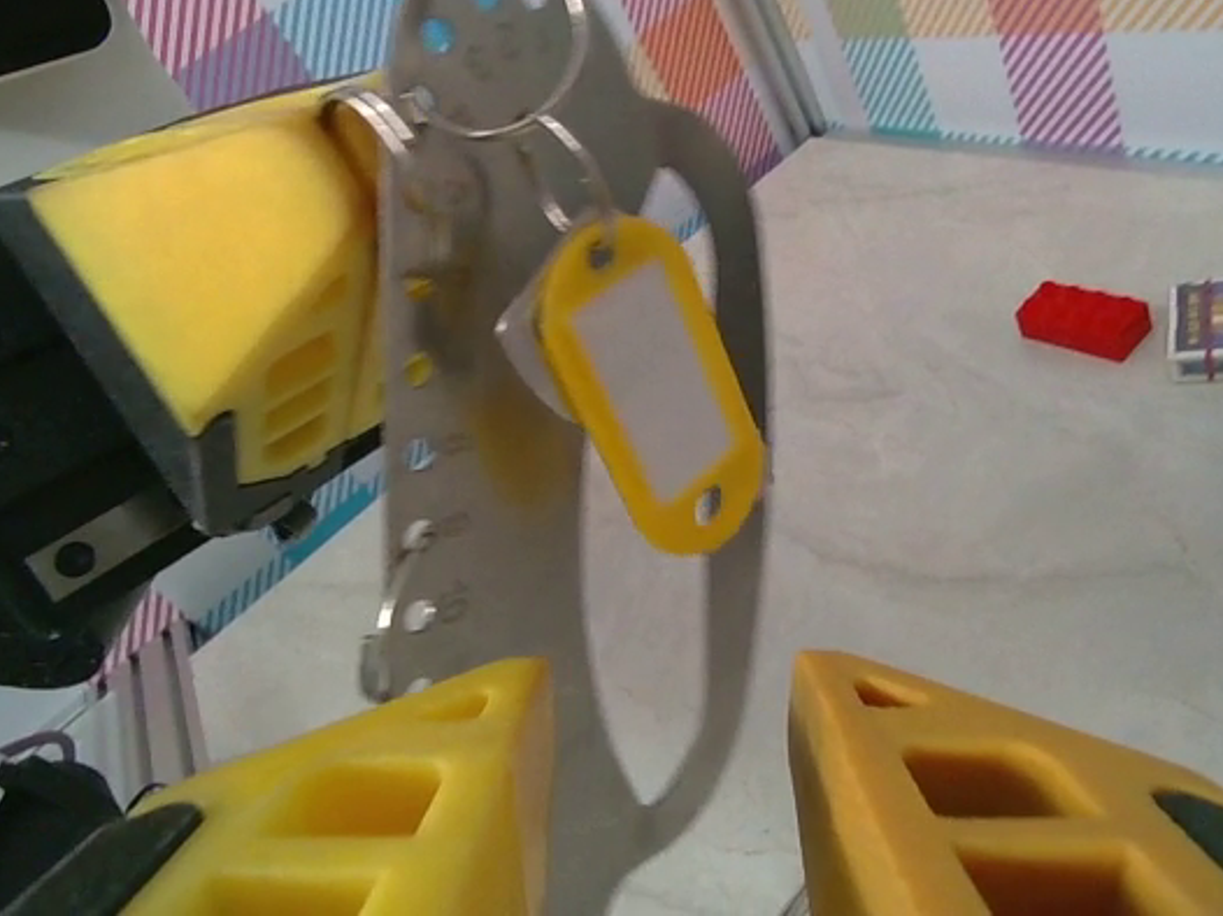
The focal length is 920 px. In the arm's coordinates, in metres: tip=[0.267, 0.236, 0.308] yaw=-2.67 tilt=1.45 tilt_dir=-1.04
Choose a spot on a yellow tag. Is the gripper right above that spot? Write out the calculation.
Yellow tag: at (631, 382)
Where the gripper would land: below the image
Error right in the image: about 0.000 m
Error up in the image: about 0.042 m
Image right, in the arm's axes = (cos(yaw), sin(yaw)) = (cos(-2.67), sin(-2.67)) = (-0.891, -0.454)
Image up, in the arm's axes = (-sin(yaw), cos(yaw)) = (0.454, -0.891)
Move = error right * image right + error up * image up = 0.000 * (-0.891, -0.454) + 0.042 * (0.454, -0.891) = (0.019, -0.037) m
Goal = tip + move = (0.267, 0.236) + (0.019, -0.037) = (0.286, 0.199) m
Length of the move = sqrt(0.019^2 + (-0.037)^2) = 0.042 m
Lined up (within 0.02 m)? 0.042 >= 0.02, so no
